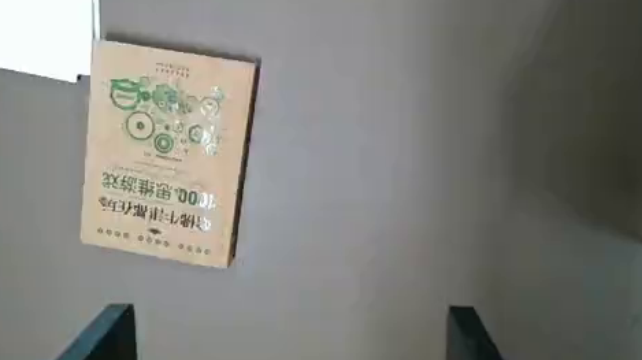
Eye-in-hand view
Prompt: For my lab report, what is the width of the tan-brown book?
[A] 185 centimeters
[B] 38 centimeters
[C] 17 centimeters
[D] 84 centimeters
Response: C

